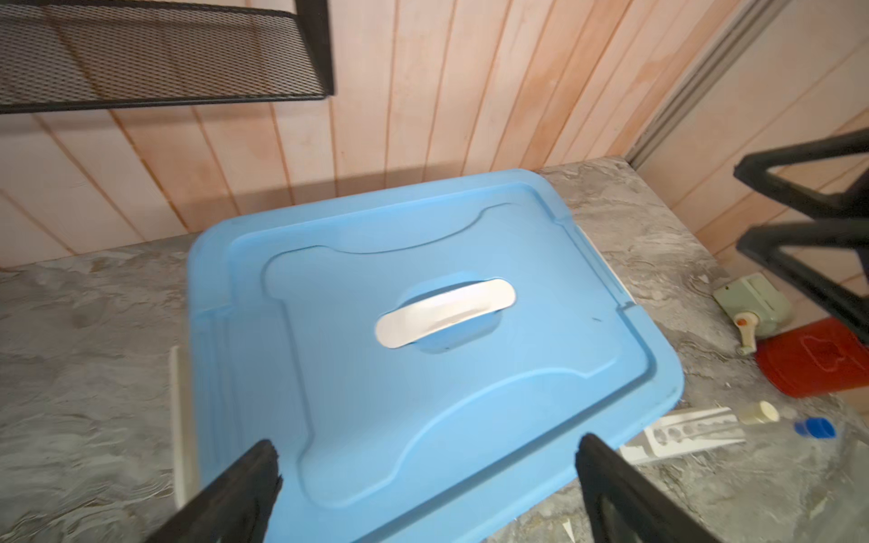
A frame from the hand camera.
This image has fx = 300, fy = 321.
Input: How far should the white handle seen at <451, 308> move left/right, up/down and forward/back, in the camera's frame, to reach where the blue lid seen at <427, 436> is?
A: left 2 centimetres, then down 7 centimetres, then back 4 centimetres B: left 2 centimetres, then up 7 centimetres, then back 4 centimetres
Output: A
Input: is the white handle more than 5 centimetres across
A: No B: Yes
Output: A
